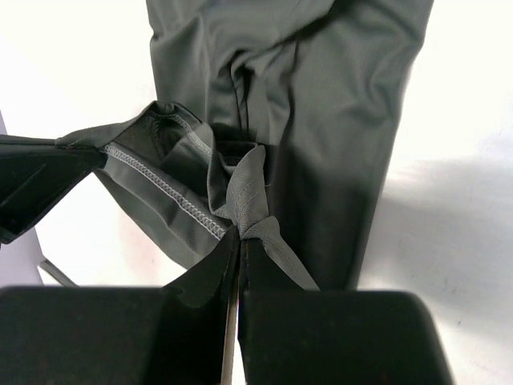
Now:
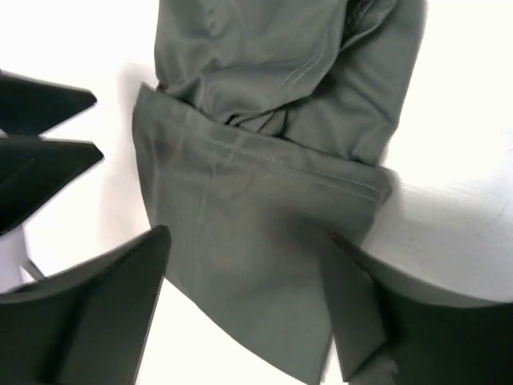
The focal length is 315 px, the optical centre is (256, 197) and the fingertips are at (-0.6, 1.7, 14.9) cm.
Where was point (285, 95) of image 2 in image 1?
[297, 19]
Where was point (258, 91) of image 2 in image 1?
[266, 20]
